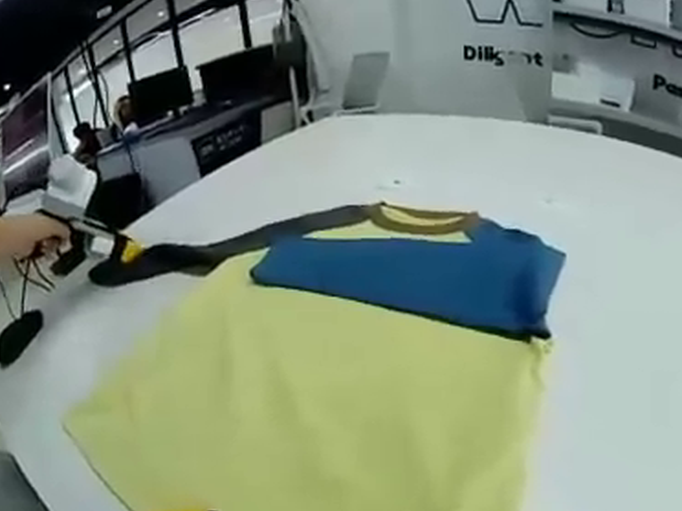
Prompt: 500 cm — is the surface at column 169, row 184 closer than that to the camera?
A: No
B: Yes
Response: B: Yes

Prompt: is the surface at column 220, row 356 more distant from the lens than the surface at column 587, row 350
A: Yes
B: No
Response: A: Yes

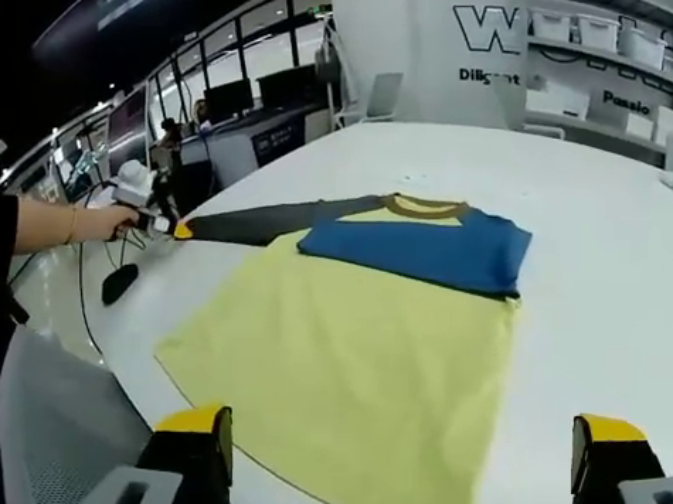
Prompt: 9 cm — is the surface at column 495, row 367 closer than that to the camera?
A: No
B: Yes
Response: A: No

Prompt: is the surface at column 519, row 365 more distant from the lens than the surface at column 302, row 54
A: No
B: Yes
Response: A: No

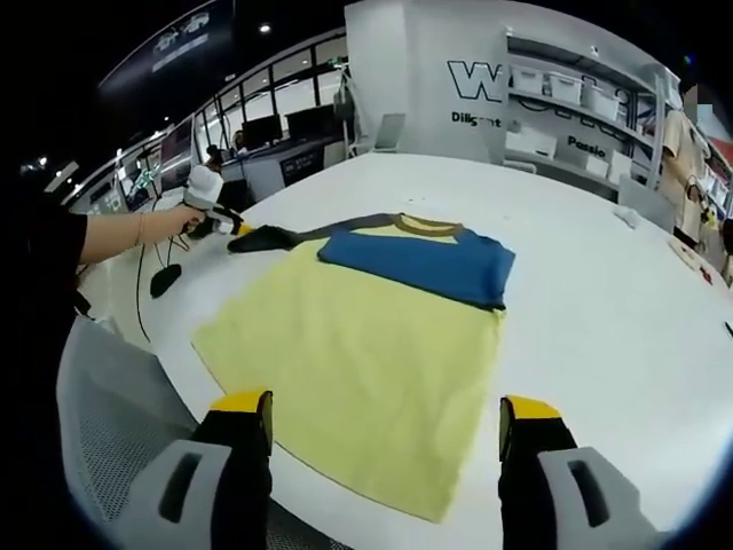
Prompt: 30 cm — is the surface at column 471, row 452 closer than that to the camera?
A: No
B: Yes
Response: B: Yes

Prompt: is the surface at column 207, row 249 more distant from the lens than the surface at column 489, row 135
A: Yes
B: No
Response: B: No

